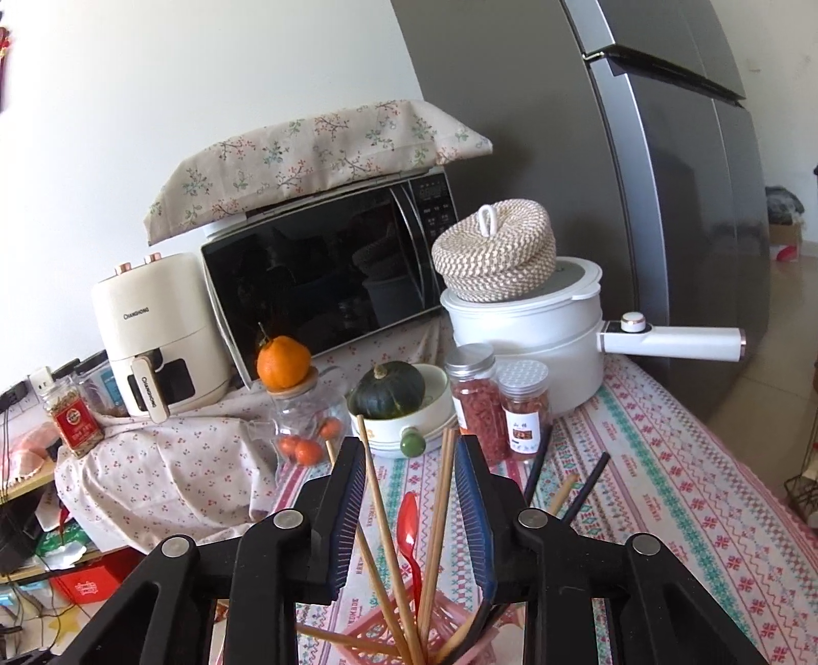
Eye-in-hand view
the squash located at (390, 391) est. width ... 10.1 centimetres.
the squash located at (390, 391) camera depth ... 50.9 centimetres.
